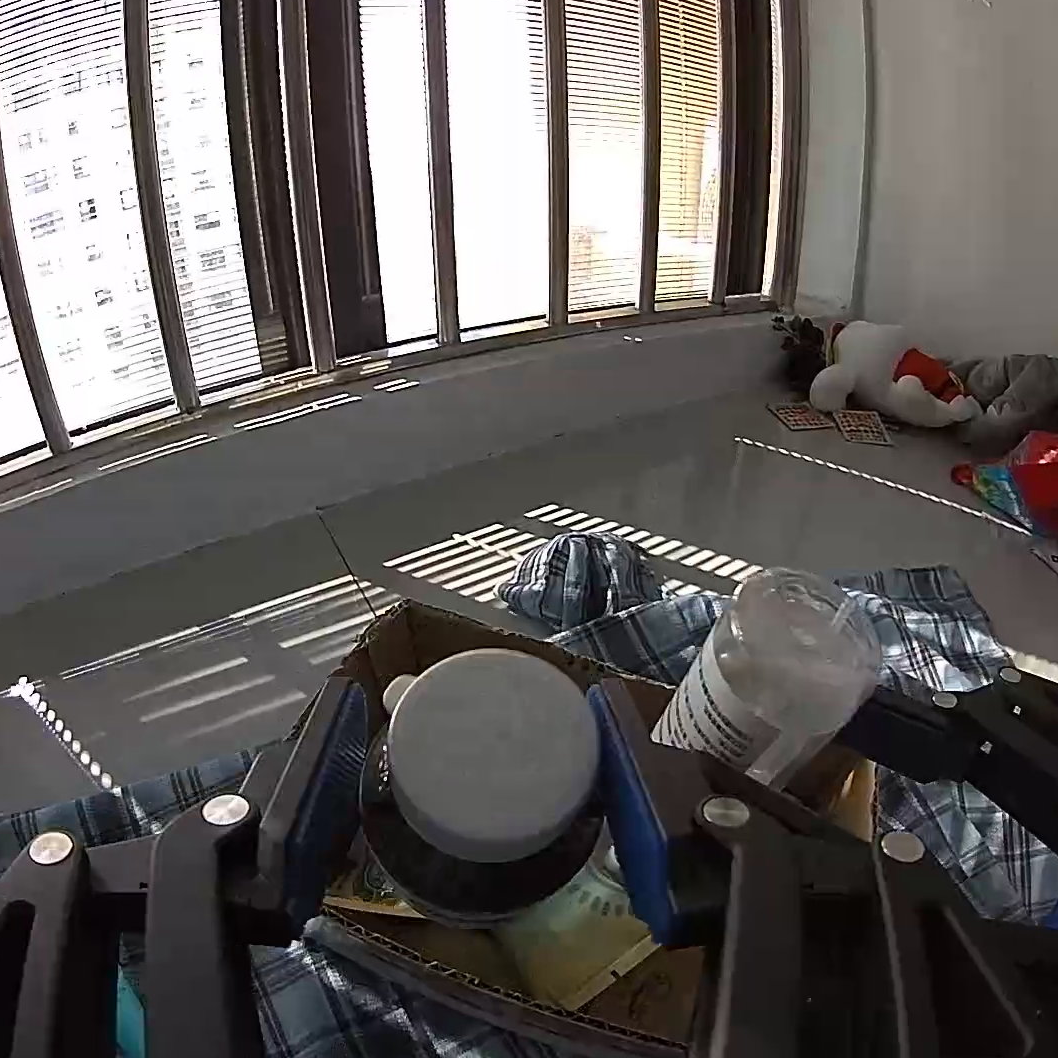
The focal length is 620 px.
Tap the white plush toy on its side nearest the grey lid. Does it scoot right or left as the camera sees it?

Right

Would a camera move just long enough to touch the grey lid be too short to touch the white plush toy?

Yes

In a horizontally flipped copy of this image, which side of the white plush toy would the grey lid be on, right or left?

Right

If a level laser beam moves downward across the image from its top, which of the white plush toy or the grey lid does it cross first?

The white plush toy

